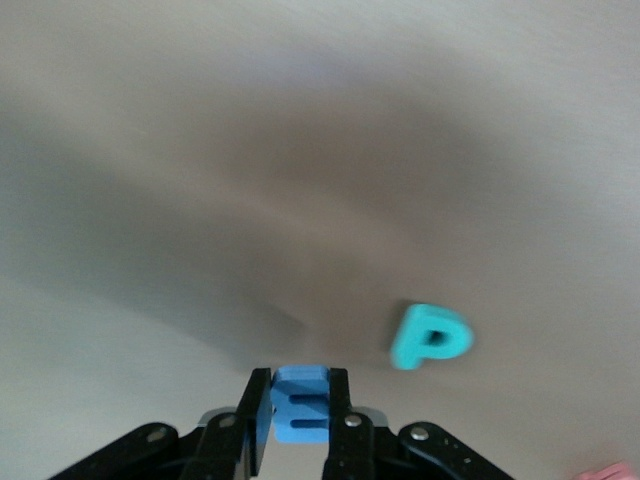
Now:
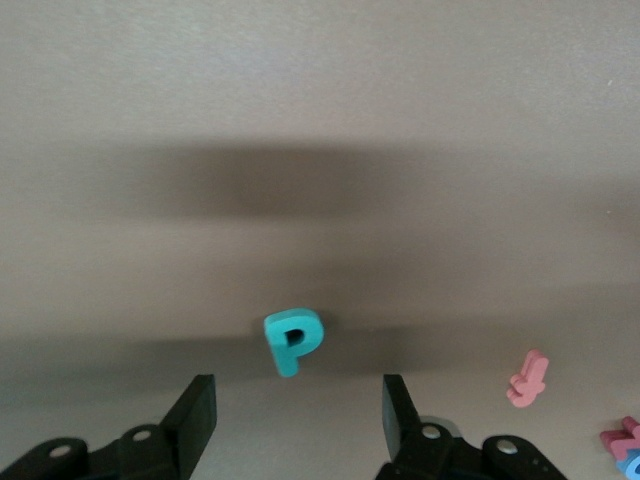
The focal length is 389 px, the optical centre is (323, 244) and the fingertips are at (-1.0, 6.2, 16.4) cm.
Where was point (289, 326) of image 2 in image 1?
[438, 326]
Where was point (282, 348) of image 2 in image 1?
[415, 342]
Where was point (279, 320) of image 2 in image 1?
[431, 315]
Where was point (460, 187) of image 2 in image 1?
out of view
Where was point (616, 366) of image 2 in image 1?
out of view
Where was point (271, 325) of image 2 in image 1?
[419, 315]
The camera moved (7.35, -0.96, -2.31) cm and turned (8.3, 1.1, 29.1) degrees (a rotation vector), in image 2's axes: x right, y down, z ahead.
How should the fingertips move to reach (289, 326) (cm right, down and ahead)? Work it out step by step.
In image 1: (438, 326)
Lens distortion: small
Corrected for the turn = (438, 326) rotated by (-8.3, -1.1, -29.1) degrees = (474, 317)
Parallax in x = 474 - 289 = 185 px
Pixels from centre = 474 - 323 = 151 px
Depth = (focal length * move right - pixels from centre * move ahead) / parallax = (389 * 7.35 - 151 * (-2.31)) / 185 = (2859.15 - (-348.81)) / 185 = 3207.96 / 185 = 17.3 cm
Right of the camera = (x - centre x) * depth / focal length = (289 - 323) * 17.3 / 389 = -1.5 cm
Down from the camera = (y - centre y) * depth / focal length = (326 - 244) * 17.3 / 389 = 3.6 cm
From the fingertips = (right, down, depth) - fingertips = (-1.5, 3.6, 17.3) - (-1.0, 6.2, 16.4) = (-0.5, -2.6, 0.9) cm
Would the fingertips close on that exact spot? no
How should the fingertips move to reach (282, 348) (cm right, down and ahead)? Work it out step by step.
In image 1: (415, 342)
Lens distortion: small
Corrected for the turn = (415, 342) rotated by (-8.3, -1.1, -29.1) degrees = (462, 343)
Parallax in x = 462 - 282 = 180 px
Pixels from centre = 462 - 323 = 139 px
Depth = (focal length * move right - pixels from centre * move ahead) / parallax = (389 * 7.35 - 139 * (-2.31)) / 180 = (2859.15 - (-321.09)) / 180 = 3180.24 / 180 = 17.7 cm
Right of the camera = (x - centre x) * depth / focal length = (282 - 323) * 17.7 / 389 = -1.9 cm
Down from the camera = (y - centre y) * depth / focal length = (348 - 244) * 17.7 / 389 = 4.7 cm
From the fingertips = (right, down, depth) - fingertips = (-1.9, 4.7, 17.7) - (-1.0, 6.2, 16.4) = (-0.9, -1.5, 1.3) cm
Would the fingertips close on that exact spot? maybe
